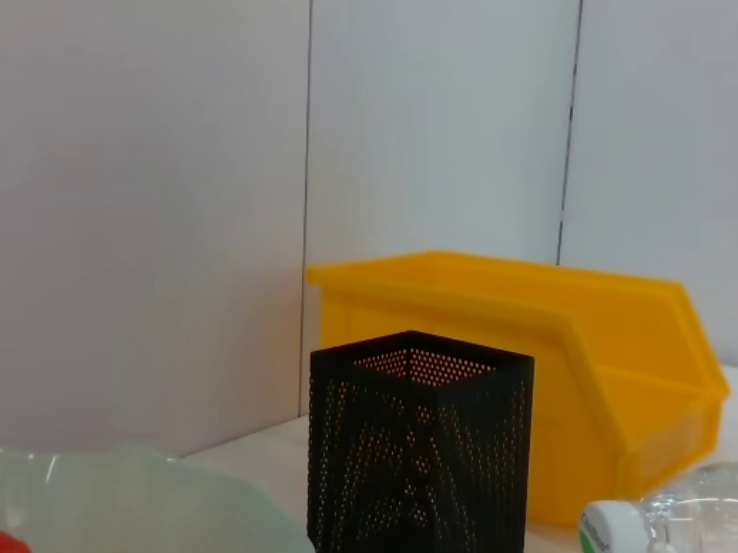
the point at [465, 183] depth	755 millimetres
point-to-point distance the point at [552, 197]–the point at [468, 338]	455 millimetres
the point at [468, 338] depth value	473 millimetres
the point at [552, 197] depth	893 millimetres
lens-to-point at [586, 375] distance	426 millimetres
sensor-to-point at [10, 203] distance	423 millimetres
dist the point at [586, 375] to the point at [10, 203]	294 millimetres
